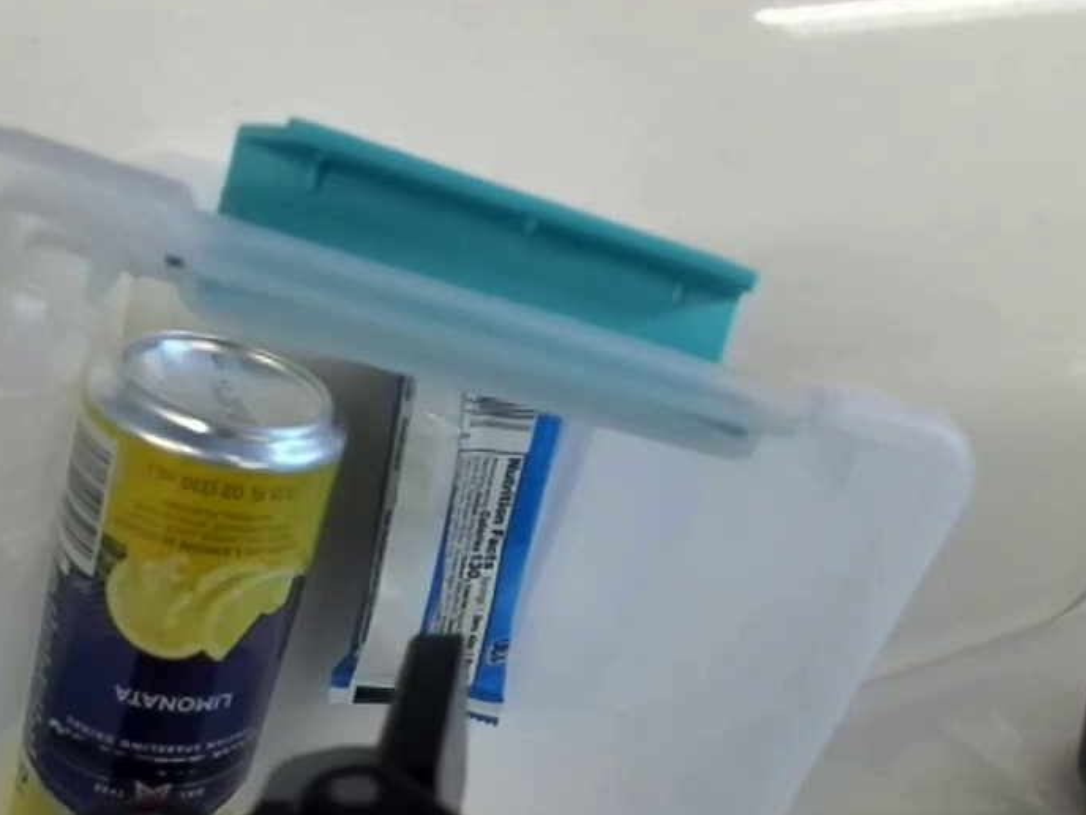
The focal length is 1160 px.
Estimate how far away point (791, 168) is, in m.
0.29
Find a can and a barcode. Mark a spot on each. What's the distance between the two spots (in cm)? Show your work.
Can: pixel (205, 452), depth: about 24.0 cm
Barcode: pixel (93, 452), depth: about 24.5 cm
Gap across the image: about 2.5 cm
Depth gap = 24.5 - 24.0 = 0.5 cm
Distance = sqrt(gap across the image^2 + depth gap^2) = sqrt(2.5^2 + 0.5^2) = 2.5 cm
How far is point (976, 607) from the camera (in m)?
0.37
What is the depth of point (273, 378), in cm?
27.0
